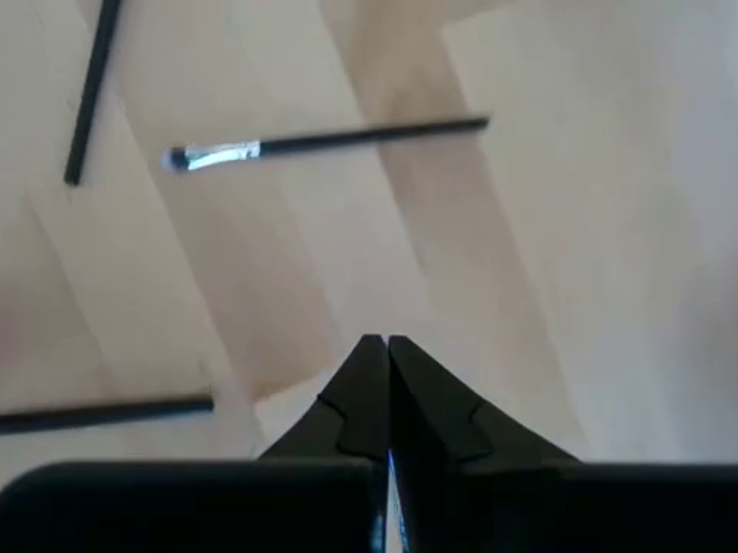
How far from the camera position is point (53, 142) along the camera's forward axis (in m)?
0.190

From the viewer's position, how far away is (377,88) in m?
0.221

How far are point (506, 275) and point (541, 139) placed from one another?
6.7 cm

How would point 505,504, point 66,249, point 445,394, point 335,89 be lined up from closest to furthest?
point 505,504 < point 445,394 < point 66,249 < point 335,89

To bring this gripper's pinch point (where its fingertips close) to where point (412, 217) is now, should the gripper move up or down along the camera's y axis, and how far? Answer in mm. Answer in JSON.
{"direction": "up", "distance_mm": 44}

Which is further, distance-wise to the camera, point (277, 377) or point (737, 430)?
point (737, 430)

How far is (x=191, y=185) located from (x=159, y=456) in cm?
11.5

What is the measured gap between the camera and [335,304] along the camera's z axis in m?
0.220

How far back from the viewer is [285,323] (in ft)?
0.705

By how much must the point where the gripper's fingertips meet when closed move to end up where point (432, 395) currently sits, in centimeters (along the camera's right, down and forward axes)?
(0.5, 0.1, -3.3)

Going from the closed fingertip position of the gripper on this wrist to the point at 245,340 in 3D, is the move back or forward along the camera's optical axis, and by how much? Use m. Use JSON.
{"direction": "forward", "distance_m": 0.102}

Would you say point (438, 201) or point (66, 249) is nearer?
point (66, 249)

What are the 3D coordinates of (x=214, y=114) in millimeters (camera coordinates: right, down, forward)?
(-65, -68, 205)

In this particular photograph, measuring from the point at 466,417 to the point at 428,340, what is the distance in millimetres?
161

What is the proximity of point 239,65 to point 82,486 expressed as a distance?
205mm

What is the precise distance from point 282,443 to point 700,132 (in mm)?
283

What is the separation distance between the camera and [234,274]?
209 millimetres

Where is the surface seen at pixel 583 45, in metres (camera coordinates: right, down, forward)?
(0.103, -0.111, 0.244)

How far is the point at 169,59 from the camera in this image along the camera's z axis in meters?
0.200

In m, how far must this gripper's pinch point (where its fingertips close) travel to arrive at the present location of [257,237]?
0.119

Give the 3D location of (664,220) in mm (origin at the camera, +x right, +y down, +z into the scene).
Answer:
(148, -28, 258)

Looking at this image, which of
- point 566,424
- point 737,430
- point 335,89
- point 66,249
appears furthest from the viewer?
point 737,430

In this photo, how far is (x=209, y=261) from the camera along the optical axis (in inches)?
8.14

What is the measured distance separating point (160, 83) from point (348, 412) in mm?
182

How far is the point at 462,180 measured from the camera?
232 mm

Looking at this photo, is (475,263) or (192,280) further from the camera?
(475,263)

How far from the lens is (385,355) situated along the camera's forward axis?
0.094 meters
